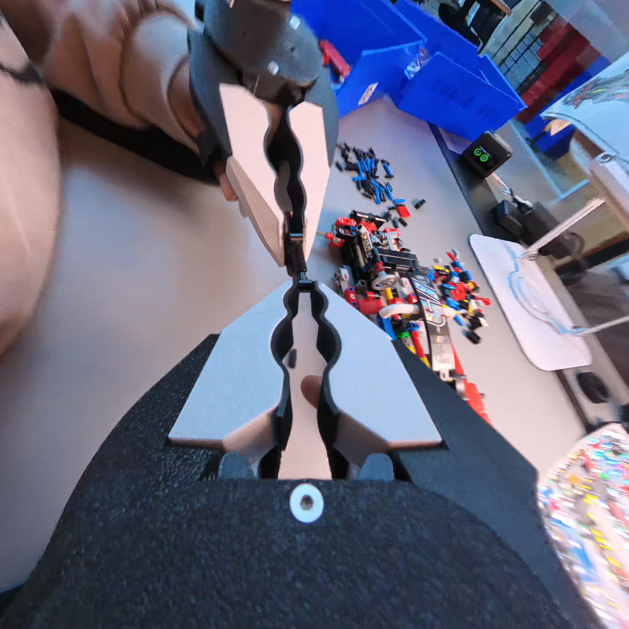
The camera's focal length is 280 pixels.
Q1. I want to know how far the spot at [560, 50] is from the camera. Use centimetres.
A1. 357.9

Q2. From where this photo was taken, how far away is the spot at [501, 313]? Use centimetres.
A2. 39.7

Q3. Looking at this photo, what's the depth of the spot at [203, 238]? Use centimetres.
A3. 24.7

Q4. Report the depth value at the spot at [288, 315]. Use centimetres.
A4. 10.6

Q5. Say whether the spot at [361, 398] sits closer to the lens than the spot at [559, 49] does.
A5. yes

